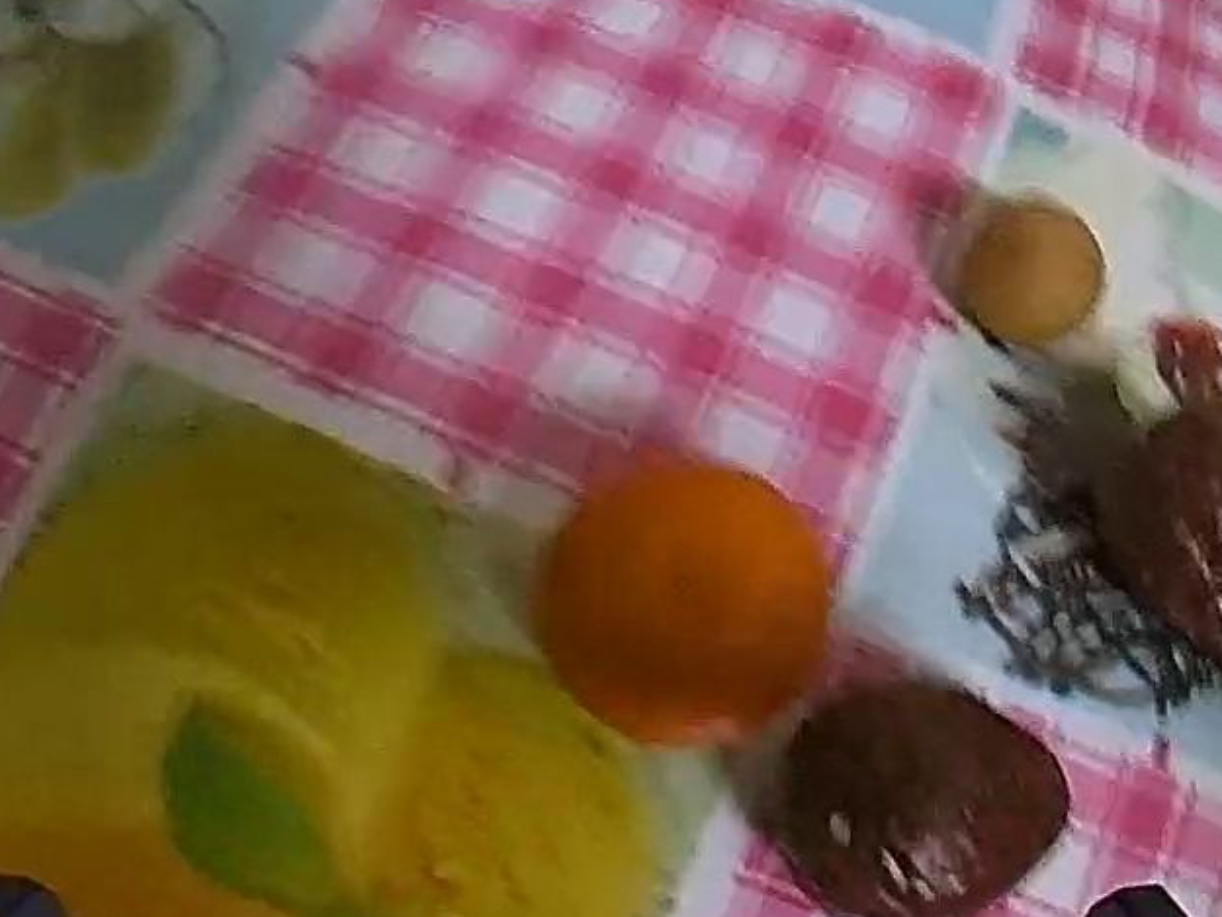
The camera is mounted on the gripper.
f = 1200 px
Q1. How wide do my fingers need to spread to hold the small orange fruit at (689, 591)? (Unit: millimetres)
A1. Approximately 38 millimetres

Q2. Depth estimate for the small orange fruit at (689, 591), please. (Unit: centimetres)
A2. Approximately 15 centimetres

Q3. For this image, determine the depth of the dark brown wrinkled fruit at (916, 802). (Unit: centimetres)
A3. Approximately 14 centimetres

